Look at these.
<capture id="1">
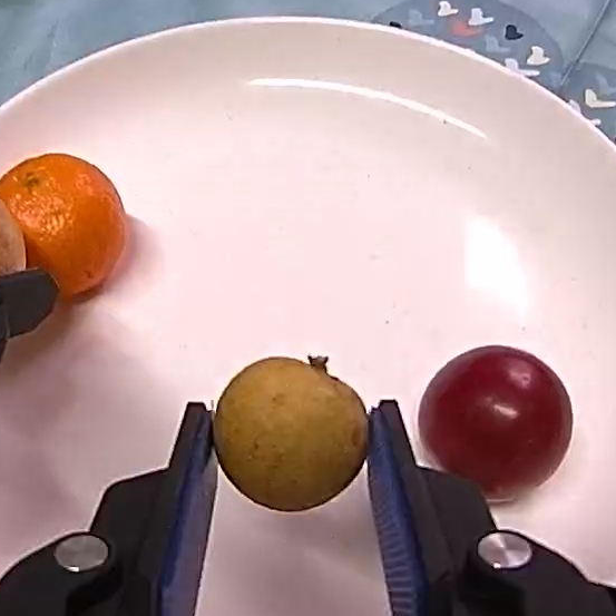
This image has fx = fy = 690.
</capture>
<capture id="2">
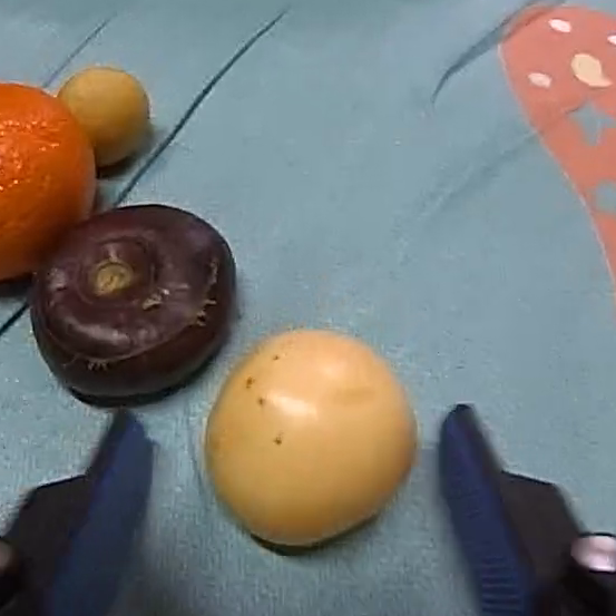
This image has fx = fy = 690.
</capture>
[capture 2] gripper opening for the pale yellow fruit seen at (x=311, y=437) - 3.7 centimetres
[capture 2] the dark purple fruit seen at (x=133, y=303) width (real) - 4.1 centimetres
